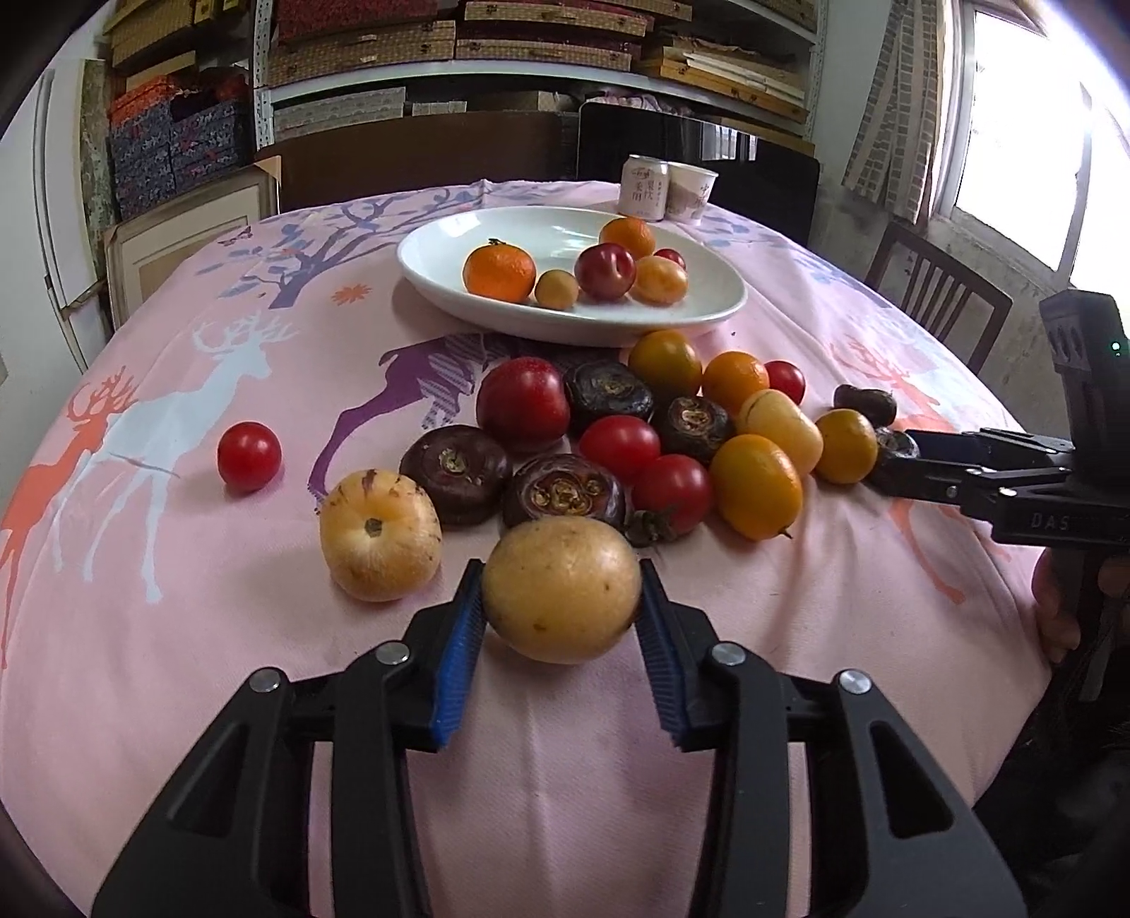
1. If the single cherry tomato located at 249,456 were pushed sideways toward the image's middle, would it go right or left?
right
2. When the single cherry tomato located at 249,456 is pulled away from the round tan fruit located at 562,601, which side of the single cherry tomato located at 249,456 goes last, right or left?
right
